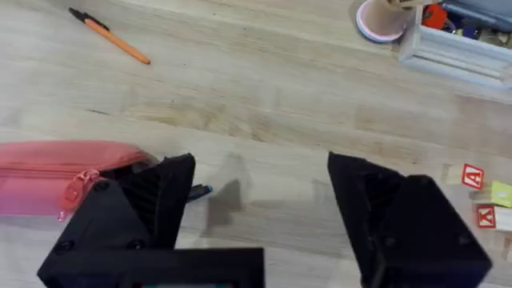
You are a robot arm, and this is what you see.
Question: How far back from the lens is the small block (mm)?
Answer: 395

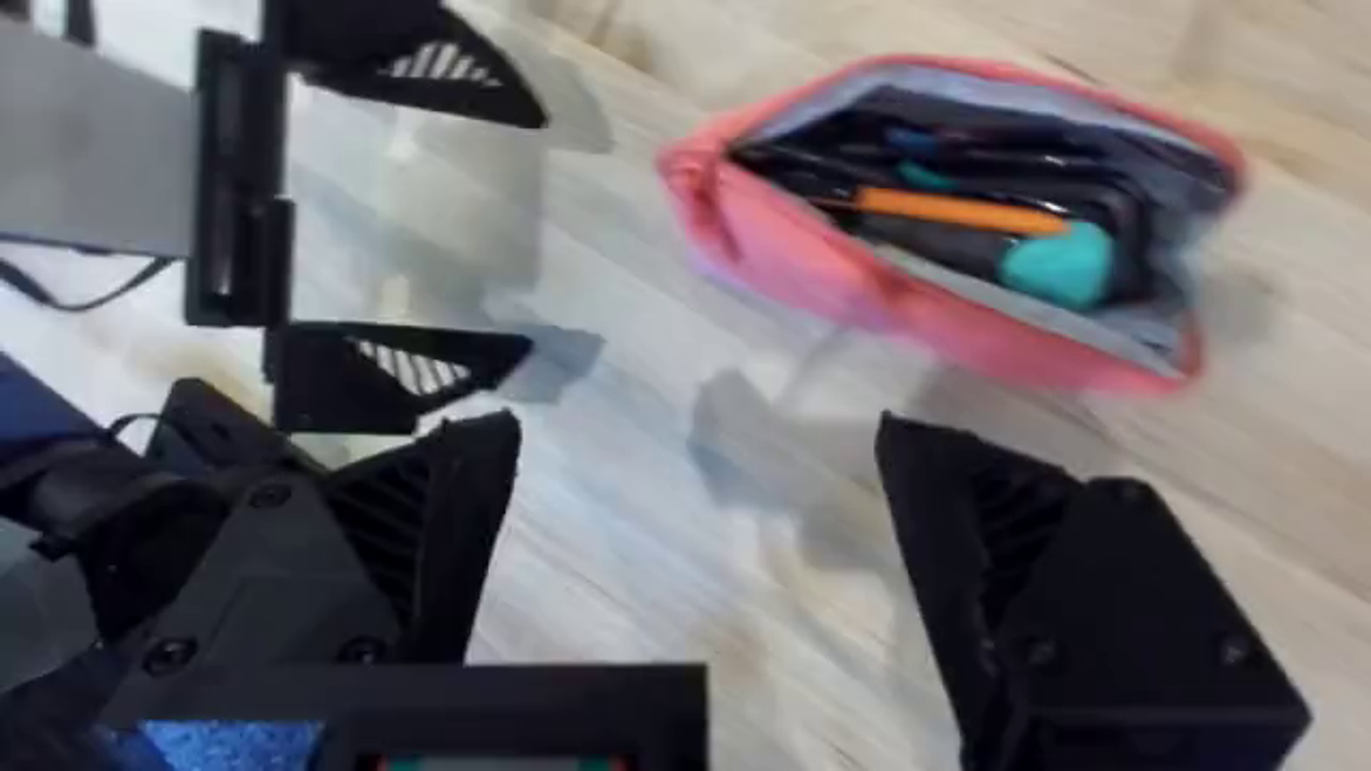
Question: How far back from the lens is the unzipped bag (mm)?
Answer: 302

